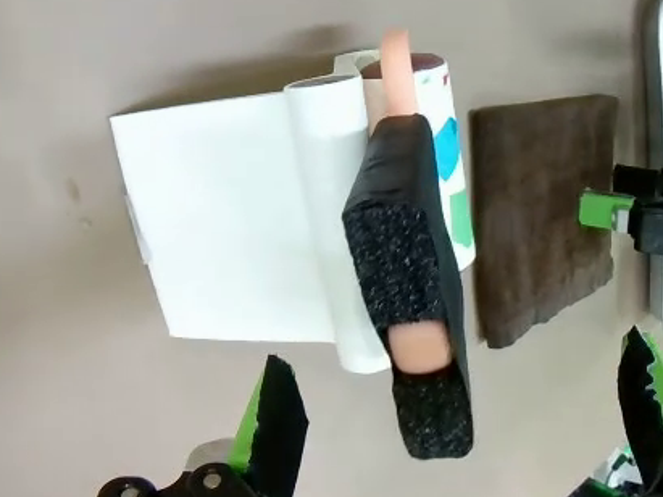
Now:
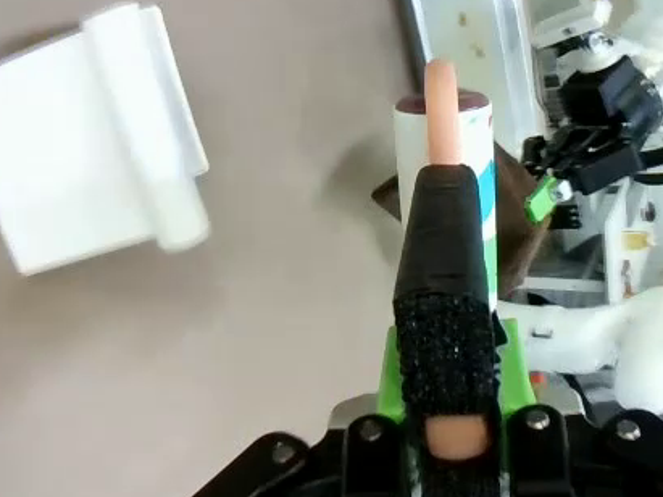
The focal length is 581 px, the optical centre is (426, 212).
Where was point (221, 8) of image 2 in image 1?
[457, 56]
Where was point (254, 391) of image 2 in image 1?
[405, 474]
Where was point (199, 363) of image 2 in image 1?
[355, 444]
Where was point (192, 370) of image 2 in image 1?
[346, 450]
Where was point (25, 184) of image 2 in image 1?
[192, 247]
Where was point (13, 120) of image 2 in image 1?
[187, 173]
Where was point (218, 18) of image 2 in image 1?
[452, 67]
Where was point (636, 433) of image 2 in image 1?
on the gripper
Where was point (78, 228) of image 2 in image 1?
[248, 310]
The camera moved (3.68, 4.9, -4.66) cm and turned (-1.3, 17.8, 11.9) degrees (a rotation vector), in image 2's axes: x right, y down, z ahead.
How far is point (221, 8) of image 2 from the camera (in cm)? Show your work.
Same point in image 1: (457, 56)
Lens distortion: too large to triangulate
Depth ≈ 36.9 cm
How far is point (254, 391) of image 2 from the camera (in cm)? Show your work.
Same point in image 1: (405, 474)
Lens distortion: too large to triangulate
Depth ≈ 40.4 cm
